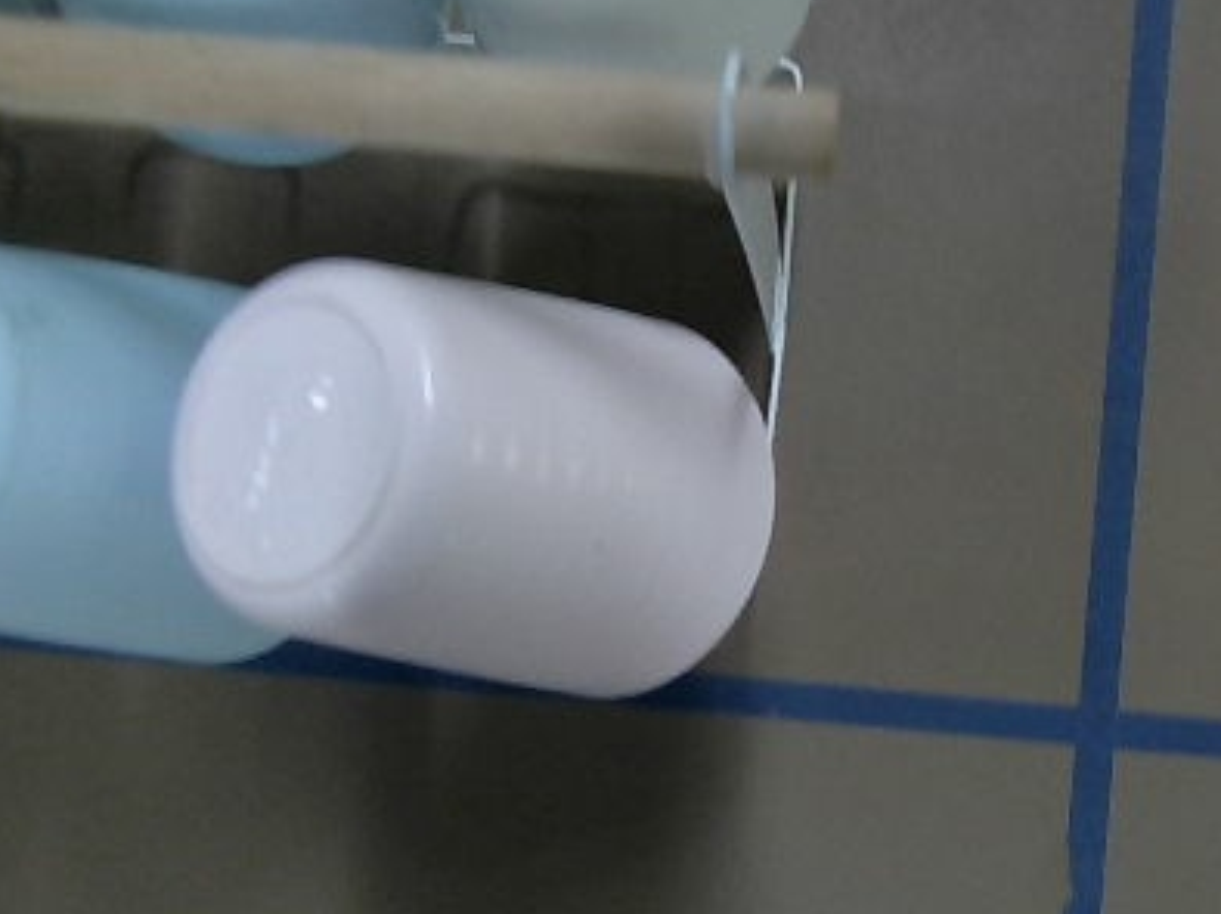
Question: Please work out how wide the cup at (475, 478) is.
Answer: 6 centimeters.

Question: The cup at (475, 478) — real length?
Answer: 10 centimeters.

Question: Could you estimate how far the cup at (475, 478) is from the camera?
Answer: 21 centimeters.

